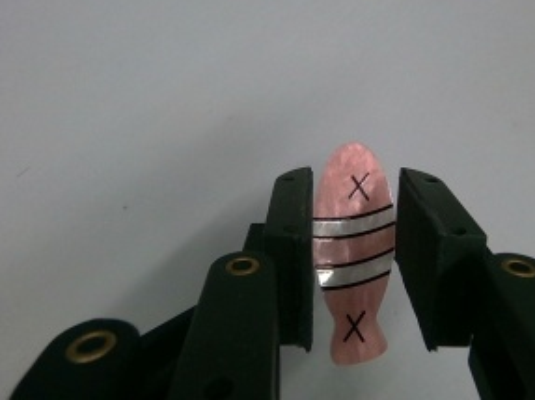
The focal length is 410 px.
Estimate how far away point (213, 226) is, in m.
0.146
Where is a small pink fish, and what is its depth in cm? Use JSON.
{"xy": [355, 209], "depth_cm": 9.8}
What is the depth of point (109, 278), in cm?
13.3
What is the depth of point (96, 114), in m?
0.159
